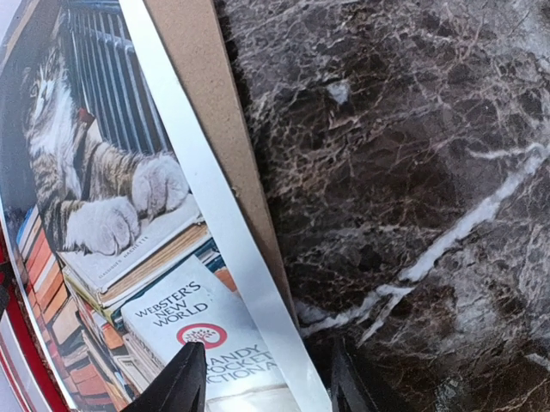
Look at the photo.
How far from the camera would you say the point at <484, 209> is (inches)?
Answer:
2.8
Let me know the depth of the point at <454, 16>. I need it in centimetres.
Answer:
6.9
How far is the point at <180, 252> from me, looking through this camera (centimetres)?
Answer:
11.9
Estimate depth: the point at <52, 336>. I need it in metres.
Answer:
0.203
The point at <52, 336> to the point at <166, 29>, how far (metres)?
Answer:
0.267
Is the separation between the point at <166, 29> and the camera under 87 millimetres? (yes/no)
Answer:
No.
